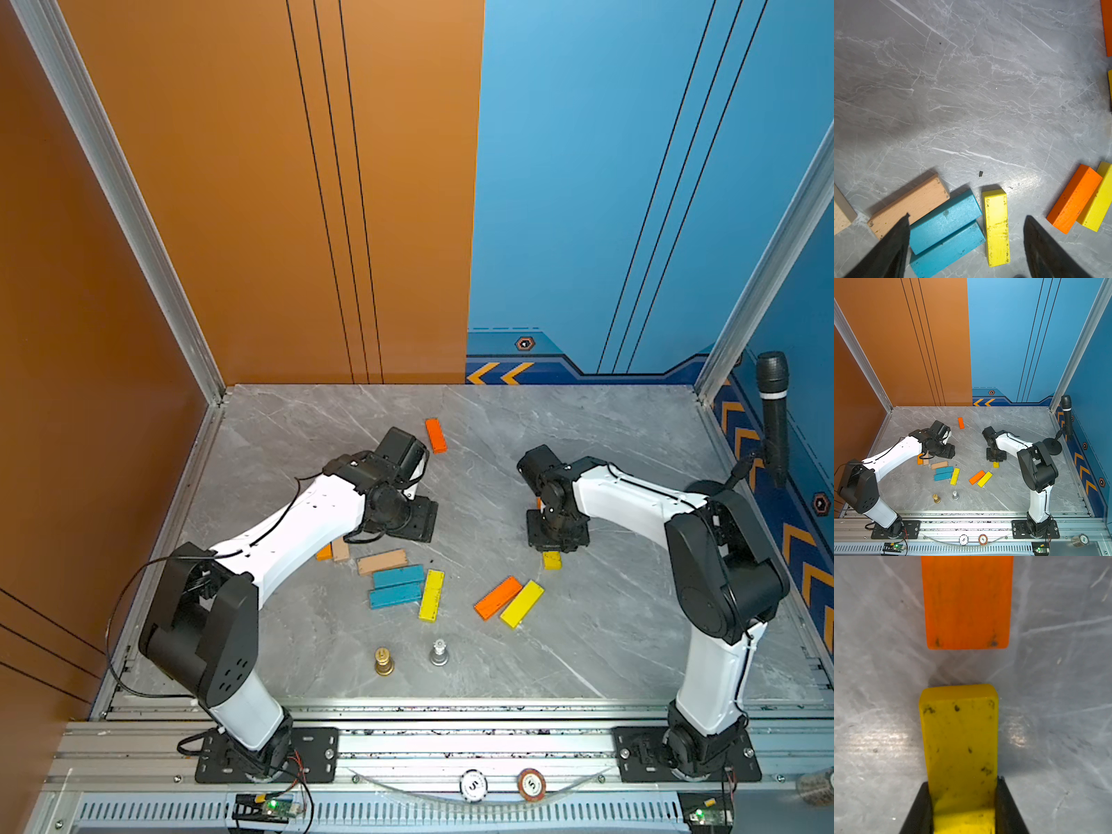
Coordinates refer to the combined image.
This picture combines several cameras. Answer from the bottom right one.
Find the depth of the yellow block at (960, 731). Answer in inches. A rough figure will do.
3 in
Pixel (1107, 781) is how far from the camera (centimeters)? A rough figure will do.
11 cm
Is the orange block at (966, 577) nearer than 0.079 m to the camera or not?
yes
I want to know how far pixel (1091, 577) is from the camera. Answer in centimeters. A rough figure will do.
8 cm
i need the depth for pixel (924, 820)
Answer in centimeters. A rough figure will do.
7 cm
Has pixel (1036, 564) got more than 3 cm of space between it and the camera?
yes
